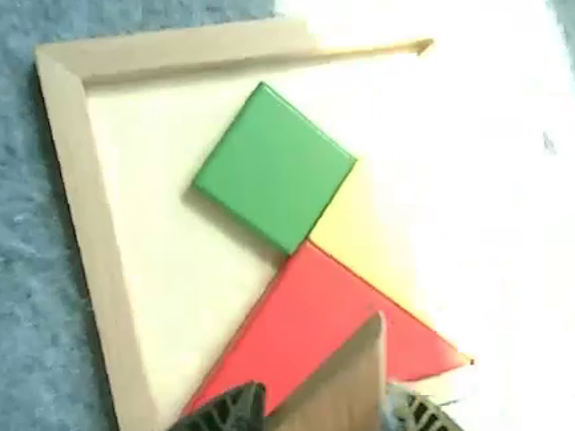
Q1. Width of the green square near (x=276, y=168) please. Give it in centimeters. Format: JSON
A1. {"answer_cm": 4}

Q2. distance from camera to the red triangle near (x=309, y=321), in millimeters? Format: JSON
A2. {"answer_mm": 179}

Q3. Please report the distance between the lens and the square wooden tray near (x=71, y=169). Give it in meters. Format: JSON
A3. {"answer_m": 0.16}

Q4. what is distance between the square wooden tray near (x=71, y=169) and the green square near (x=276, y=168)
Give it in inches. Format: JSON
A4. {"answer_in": 2}

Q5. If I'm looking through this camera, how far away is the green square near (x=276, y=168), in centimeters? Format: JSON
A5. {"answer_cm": 17}

